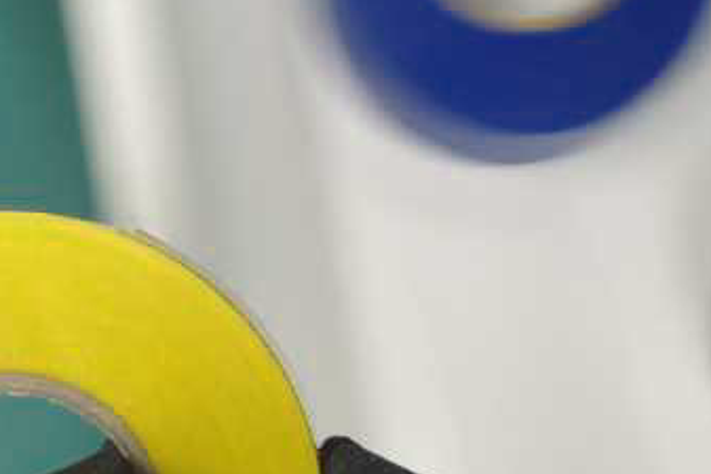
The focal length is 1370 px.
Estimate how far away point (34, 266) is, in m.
0.141
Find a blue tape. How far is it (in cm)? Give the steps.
Position in the image: (496, 93)
Edges: (342, 34), (688, 34)
Span in the image = 688 - 342 = 346 px
Real span ≈ 6.2 cm
Depth = focal length · real span / span in the image = 1370 · 6.2 / 346 = 24.5 cm
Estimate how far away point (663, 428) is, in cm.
25.9
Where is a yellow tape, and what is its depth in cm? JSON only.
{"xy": [68, 304], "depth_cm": 14.1}
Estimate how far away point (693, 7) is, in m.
0.245
